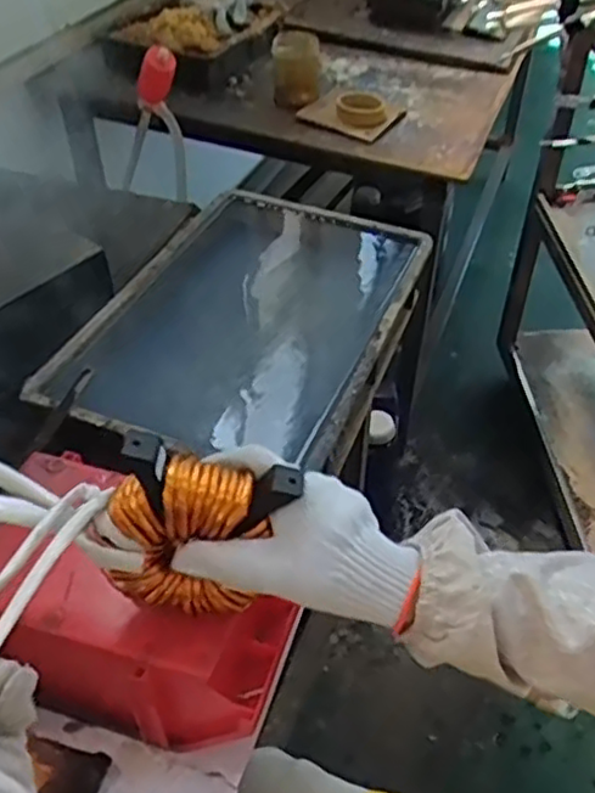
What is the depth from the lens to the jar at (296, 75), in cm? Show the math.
Opposite edges: (294, 30), (298, 109)
Real span parallel to the image plane ≈ 14.5 cm
Apparent span = √((298 - 294)² + (109 - 30)²) = 79 px
Focal length ≈ 750 px
Depth = focal length × real span / apparent span = 750 × 14.5 / 79 = 137.7 cm
